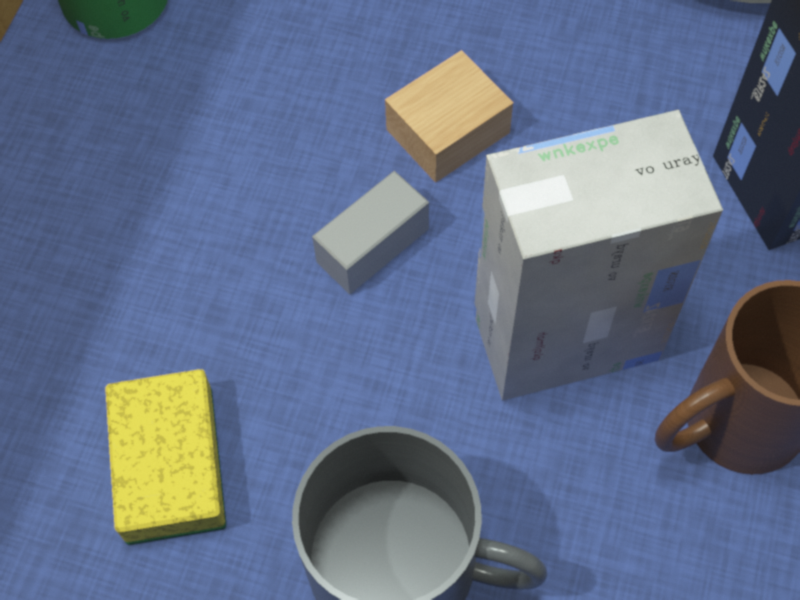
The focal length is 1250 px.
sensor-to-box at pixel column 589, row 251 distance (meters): 0.576
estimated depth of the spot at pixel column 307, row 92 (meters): 0.818
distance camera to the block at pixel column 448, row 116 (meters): 0.768
